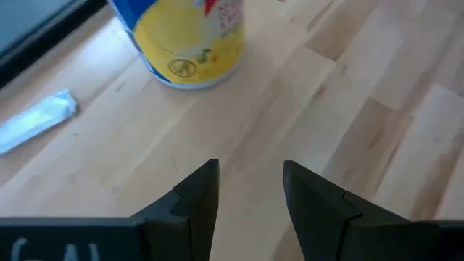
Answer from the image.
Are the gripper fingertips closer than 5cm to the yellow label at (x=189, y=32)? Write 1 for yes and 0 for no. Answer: 0
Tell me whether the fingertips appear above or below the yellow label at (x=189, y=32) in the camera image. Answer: below
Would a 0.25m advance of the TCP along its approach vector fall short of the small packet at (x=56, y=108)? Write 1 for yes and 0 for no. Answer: 0
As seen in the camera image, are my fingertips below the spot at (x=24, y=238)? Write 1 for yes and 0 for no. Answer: 0
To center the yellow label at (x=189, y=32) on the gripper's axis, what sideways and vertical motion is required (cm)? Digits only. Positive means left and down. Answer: (4, -7)
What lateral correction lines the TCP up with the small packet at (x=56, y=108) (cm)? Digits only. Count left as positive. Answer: 19
